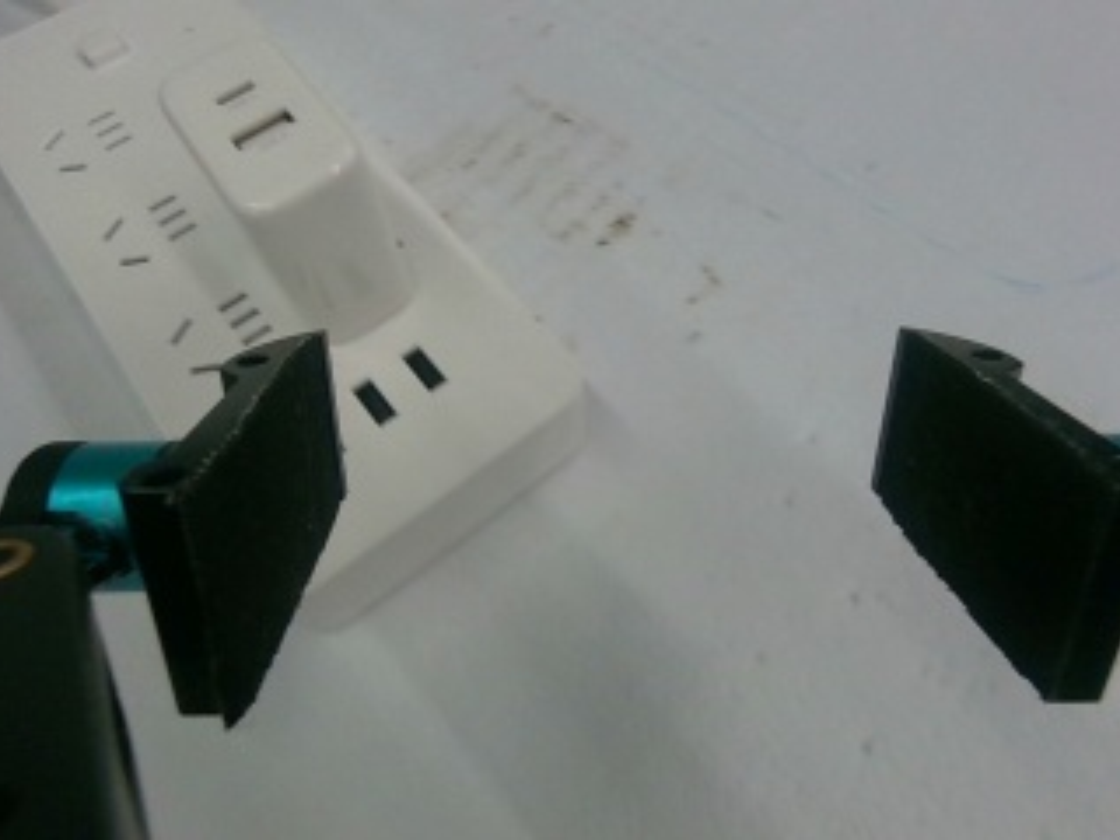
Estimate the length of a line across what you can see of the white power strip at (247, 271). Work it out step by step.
True size ~ 8.3 cm
Edge pixels: (125, 363), (385, 168)
Size in pixels = sqrt((385 - 125)**2 + (363 - 168)**2) = 325 px
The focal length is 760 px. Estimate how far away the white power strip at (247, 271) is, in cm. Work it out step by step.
Distance from the camera = focal length * true size / size in pixels = 760 * 8.3 / 325 = 19.4 cm
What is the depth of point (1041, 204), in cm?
23.3
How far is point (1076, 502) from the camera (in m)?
0.075
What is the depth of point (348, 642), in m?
0.181
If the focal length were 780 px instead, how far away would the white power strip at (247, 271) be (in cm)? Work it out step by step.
Distance from the camera = focal length * true size / size in pixels = 780 * 8.3 / 325 = 19.9 cm
